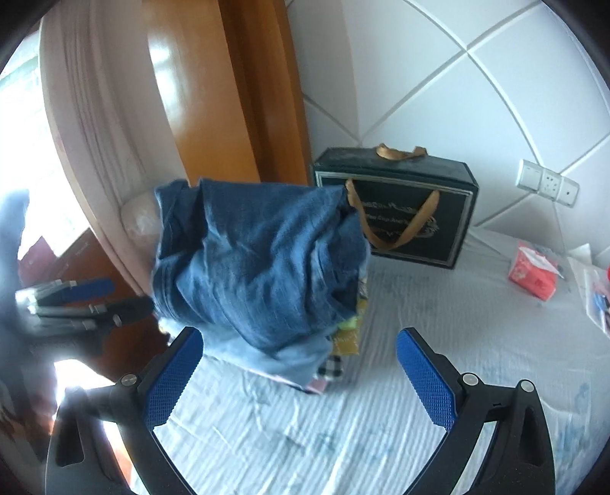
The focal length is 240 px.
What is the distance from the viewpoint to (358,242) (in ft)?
0.689

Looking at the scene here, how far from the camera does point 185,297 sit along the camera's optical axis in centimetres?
21.4

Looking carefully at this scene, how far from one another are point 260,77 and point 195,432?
71.6cm

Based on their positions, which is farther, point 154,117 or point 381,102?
point 154,117

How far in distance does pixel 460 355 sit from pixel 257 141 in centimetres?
63.1

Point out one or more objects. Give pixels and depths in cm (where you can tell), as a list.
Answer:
- jeans (259,267): 18.9 cm
- dark gift bag (397,213): 37.6 cm
- red tissue pack (534,273)

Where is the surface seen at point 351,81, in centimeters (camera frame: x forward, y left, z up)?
(49.8, -12.2, 44.0)

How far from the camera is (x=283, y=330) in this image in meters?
0.187

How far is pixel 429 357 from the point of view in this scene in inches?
3.04

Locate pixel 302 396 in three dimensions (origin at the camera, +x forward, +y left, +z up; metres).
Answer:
(0.278, 0.003, -0.205)

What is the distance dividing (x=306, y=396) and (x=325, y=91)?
0.692 meters

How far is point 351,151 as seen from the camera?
0.415 meters

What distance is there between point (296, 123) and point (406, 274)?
1.364 feet

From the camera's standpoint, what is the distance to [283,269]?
0.604ft

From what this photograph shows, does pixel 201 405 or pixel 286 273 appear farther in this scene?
pixel 201 405

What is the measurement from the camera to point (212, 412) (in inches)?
10.42

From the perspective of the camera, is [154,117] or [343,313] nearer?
[343,313]

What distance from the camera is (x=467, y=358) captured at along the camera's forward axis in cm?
26.5
